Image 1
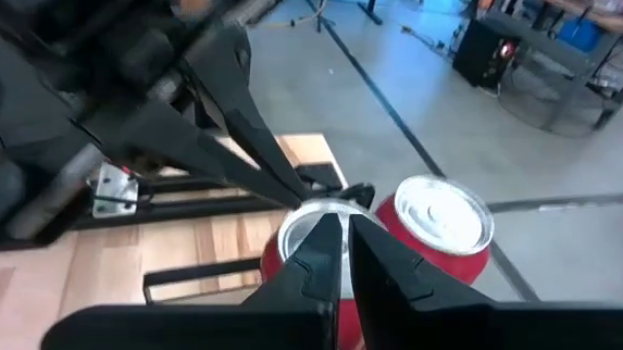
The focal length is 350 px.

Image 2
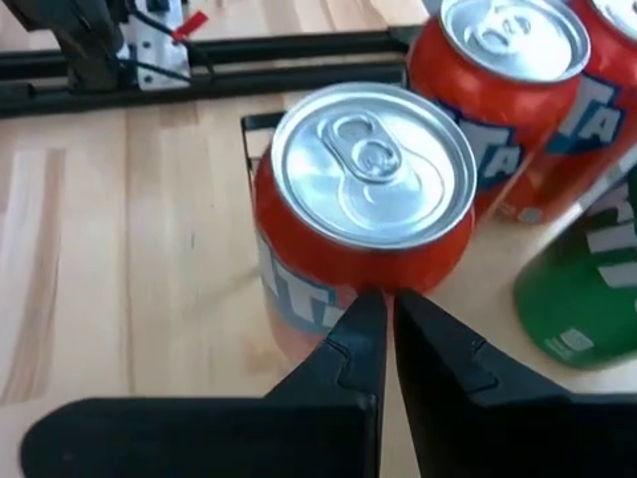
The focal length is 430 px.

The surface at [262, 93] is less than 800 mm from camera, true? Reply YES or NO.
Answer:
YES
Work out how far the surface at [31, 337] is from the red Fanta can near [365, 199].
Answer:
roughly 347 mm
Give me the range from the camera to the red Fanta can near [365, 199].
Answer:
roughly 106 mm
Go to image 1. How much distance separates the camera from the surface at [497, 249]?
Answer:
roughly 1669 mm
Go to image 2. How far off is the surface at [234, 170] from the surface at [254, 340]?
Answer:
roughly 173 mm
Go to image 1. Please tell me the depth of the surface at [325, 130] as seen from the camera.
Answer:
roughly 2212 mm
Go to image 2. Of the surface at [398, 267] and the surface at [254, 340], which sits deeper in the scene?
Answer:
the surface at [254, 340]
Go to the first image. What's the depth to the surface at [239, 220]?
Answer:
roughly 509 mm
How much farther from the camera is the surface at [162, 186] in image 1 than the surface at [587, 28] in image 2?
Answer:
354 mm
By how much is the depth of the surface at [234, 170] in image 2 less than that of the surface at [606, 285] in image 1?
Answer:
1162 mm
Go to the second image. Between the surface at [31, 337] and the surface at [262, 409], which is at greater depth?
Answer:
the surface at [31, 337]
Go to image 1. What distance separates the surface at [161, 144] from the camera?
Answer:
roughly 137 mm
